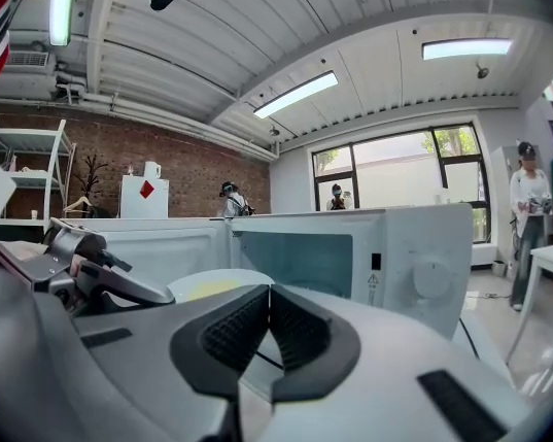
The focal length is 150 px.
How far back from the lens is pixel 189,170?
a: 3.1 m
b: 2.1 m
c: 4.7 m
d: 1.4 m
b
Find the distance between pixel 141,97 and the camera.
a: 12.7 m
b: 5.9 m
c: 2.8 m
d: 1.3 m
d
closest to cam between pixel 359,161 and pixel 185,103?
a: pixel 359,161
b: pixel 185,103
b
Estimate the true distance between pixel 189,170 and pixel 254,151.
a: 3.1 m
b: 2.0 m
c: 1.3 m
c
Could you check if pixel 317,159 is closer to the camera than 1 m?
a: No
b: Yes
a
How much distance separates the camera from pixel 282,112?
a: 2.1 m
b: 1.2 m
a
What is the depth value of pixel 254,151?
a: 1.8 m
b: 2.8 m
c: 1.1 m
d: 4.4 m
b
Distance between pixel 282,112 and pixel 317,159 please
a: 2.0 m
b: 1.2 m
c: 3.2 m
b
